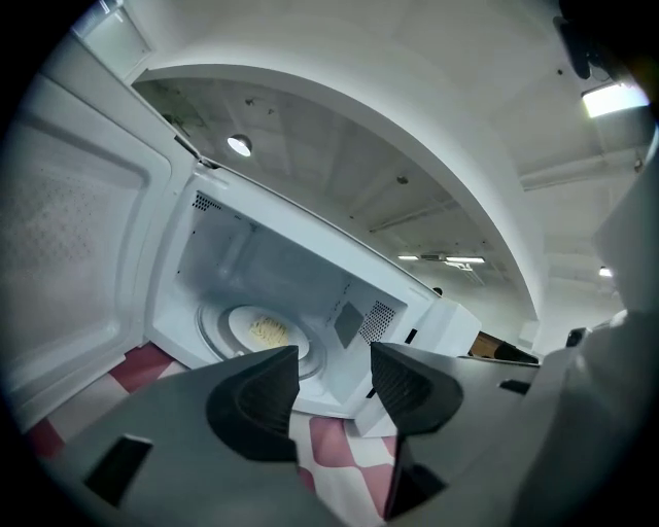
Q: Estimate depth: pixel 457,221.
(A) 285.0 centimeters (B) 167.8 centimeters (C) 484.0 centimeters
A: A
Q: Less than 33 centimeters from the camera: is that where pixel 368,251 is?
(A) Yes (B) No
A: A
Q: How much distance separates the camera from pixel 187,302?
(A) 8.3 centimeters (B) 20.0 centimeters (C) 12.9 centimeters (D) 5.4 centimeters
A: B
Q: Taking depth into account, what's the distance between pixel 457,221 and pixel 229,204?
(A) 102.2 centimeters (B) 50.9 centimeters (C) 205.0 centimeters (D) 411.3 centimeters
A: D
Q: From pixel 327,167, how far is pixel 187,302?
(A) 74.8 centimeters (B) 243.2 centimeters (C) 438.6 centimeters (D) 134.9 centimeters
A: C
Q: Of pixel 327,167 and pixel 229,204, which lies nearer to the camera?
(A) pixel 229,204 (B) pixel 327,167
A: A
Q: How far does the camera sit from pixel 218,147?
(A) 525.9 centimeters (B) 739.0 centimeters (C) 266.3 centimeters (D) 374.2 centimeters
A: D
